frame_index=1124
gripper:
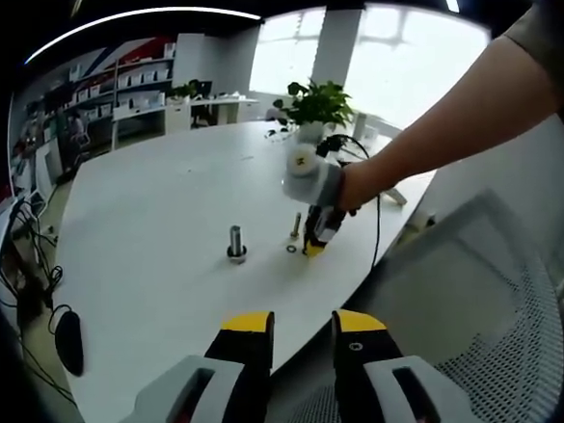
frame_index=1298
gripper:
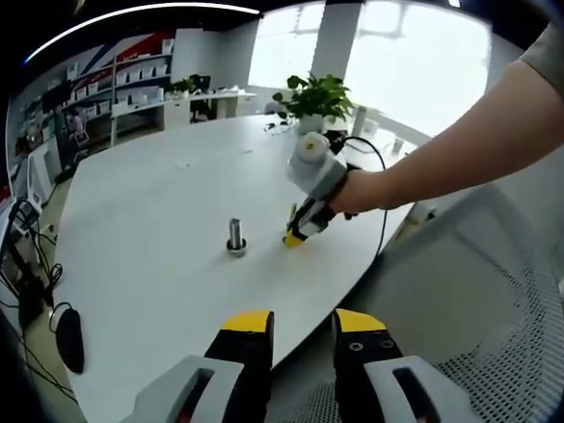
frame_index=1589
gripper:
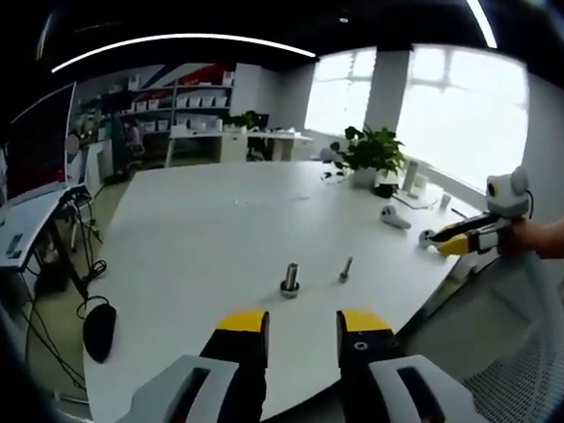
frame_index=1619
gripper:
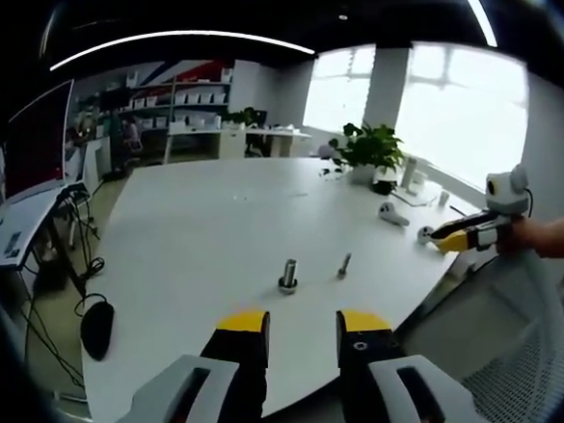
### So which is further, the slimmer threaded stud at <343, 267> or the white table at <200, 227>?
white table

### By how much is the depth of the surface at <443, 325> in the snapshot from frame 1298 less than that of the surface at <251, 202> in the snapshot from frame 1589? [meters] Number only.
0.555

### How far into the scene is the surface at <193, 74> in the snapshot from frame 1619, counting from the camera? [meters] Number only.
4.405

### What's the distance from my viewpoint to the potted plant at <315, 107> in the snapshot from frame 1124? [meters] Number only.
0.949

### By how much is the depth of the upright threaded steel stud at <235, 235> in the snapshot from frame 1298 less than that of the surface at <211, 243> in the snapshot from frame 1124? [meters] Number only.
0.051

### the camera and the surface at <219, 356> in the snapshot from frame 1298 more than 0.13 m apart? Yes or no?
No

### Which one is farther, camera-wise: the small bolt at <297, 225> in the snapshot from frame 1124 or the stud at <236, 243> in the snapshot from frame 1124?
small bolt

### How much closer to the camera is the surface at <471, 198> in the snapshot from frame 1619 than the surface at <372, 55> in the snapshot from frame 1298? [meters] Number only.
0.294

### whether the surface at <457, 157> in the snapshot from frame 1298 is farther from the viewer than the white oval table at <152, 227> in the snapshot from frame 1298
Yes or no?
No

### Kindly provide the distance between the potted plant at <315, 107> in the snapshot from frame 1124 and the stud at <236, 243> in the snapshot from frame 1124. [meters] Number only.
0.892

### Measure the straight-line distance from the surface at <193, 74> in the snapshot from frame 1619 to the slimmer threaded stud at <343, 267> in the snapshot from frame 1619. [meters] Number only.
6.247

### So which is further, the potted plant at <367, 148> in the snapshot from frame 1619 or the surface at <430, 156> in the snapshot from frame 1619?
surface at <430, 156> in the snapshot from frame 1619

